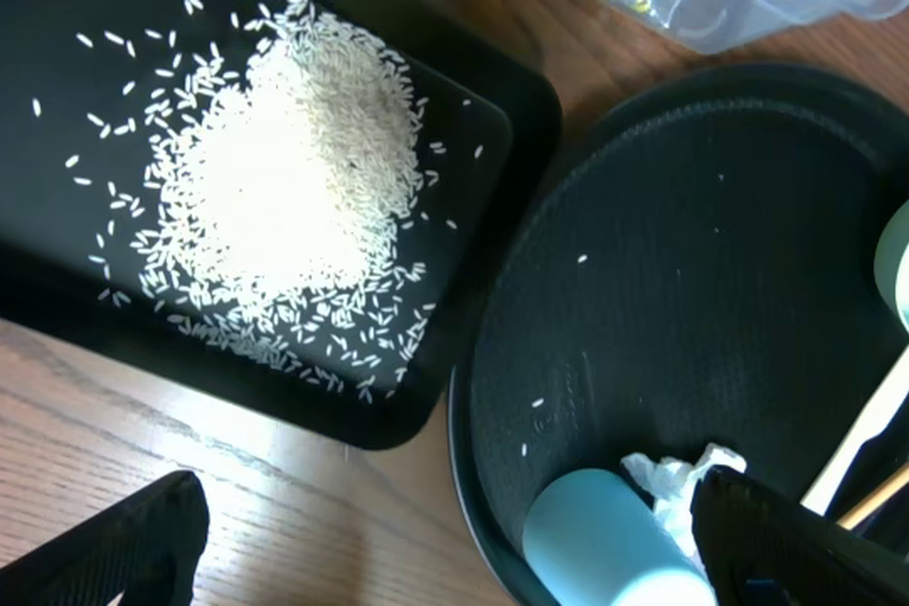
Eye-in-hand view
Q1. Because of the shallow black tray at column 7, row 221, which side of the frame is the risky lane, left or right?
A: left
B: right
A1. A

Q2. If you rotated the image a full 360 degrees, which side of the chopstick at column 906, row 478 would the pale blue cup at column 606, row 561 be on, left or right?
A: left
B: right
A2. A

Q3. Gripper's leading side when heading for the pale blue cup at column 606, row 561, camera view: left or right?
A: right
B: left
A3. A

Q4. Is the sign of range_to(the chopstick at column 906, row 478) minus range_to(the pale blue cup at column 606, row 561) positive or negative?
A: positive
B: negative
A4. A

Q5. Suppose the planner flips the frame vertically. Which side, left or right, holds the chopstick at column 906, row 478?
A: right
B: left
A5. A

